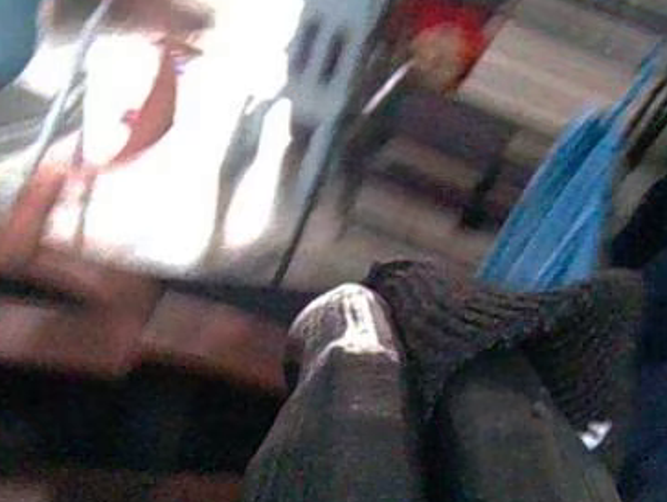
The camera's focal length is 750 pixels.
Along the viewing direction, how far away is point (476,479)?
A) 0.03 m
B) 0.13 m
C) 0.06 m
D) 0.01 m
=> C
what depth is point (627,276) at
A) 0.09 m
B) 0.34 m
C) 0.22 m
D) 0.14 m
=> A
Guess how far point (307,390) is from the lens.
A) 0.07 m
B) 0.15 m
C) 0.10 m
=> A
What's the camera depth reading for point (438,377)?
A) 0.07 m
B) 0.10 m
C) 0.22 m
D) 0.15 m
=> A
